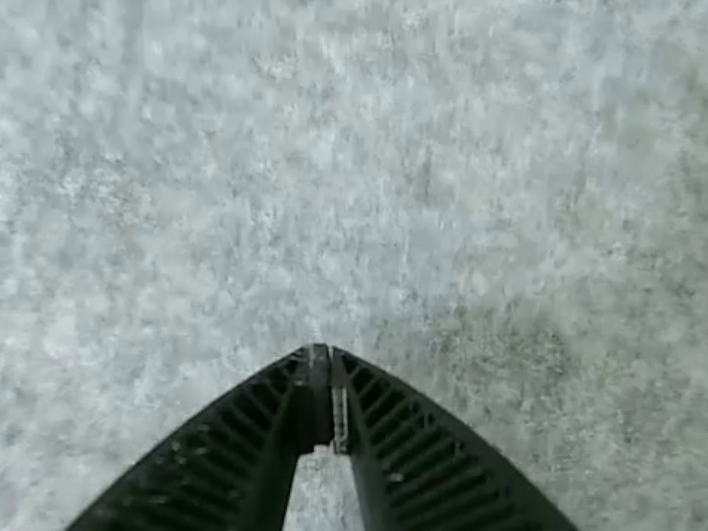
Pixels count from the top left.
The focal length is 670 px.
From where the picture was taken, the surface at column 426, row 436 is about 10.1 centimeters away.
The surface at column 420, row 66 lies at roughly 17.0 centimeters from the camera.
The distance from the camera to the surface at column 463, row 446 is 9.8 centimeters.
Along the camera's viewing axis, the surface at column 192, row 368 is 15.9 centimeters out.
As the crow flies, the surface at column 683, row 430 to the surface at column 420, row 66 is 10.6 centimeters.
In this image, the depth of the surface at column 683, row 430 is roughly 15.3 centimeters.
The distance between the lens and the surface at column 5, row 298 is 16.3 centimeters.
